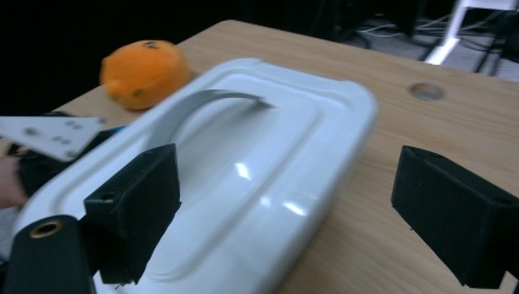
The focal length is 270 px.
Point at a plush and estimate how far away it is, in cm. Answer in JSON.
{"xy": [145, 70], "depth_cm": 42.3}
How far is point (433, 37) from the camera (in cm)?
175.8
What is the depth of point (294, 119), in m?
0.209
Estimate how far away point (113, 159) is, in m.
0.206
